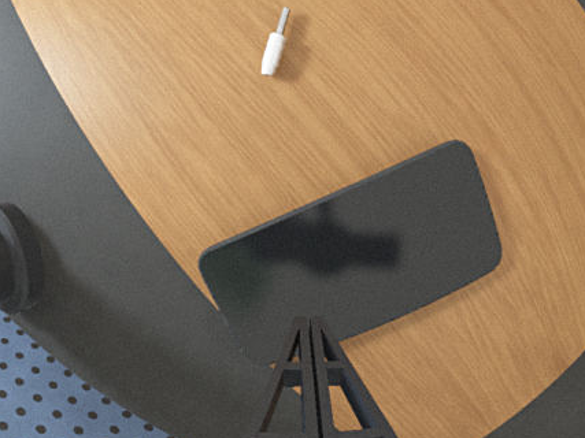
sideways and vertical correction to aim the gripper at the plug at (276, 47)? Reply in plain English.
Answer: It needs 1.2 cm to the left and 9.7 cm up.
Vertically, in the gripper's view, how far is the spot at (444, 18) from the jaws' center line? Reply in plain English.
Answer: Go 12.4 cm up.
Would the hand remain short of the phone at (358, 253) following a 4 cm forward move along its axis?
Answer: Yes
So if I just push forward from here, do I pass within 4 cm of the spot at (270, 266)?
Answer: Yes
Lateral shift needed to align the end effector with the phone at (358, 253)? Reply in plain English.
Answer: 2.9 cm to the right, more or less.
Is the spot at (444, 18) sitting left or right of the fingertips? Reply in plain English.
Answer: I'm going with right.
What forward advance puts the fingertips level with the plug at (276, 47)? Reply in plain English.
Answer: Approx. 8.2 cm.
